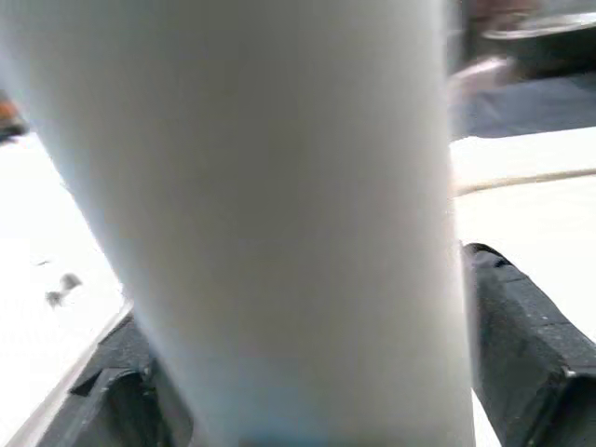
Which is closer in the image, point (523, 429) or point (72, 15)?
point (72, 15)

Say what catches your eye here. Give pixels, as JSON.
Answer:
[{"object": "leg", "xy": [270, 213]}]

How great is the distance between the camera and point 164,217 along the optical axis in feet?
0.145

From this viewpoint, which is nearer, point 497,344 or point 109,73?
point 109,73

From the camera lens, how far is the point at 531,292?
0.218ft

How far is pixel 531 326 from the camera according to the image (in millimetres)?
60

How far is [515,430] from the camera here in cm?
6.2

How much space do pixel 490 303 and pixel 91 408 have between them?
68 millimetres

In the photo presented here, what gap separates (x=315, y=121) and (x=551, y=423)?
60 mm

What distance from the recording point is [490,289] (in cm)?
6.8

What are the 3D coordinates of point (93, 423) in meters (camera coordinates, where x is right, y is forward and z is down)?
(-0.030, 0.054, 0.030)

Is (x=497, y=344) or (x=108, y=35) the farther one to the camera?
(x=497, y=344)

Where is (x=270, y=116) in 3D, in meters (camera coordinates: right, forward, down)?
(-0.003, 0.040, -0.011)

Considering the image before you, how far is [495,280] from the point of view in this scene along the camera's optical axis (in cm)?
6.8

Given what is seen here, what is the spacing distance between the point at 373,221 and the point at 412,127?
1.2 cm

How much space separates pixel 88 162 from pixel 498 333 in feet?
0.227

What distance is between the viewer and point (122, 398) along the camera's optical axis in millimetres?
57

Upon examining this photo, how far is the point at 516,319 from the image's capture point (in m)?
0.062
